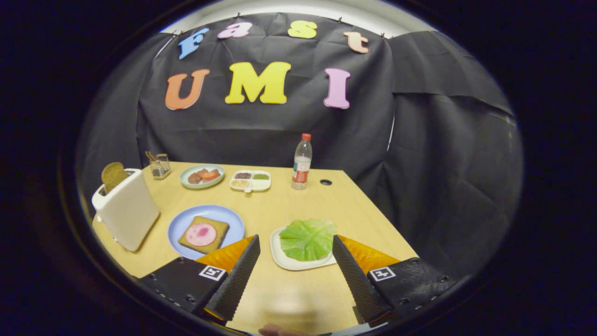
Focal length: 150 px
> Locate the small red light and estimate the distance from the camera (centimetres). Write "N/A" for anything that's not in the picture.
N/A
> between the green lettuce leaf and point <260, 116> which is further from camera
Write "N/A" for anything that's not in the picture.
Point <260, 116> is more distant.
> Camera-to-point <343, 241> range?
The depth is 12.1 cm.
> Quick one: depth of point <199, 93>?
Roughly 61.7 cm from the viewpoint.
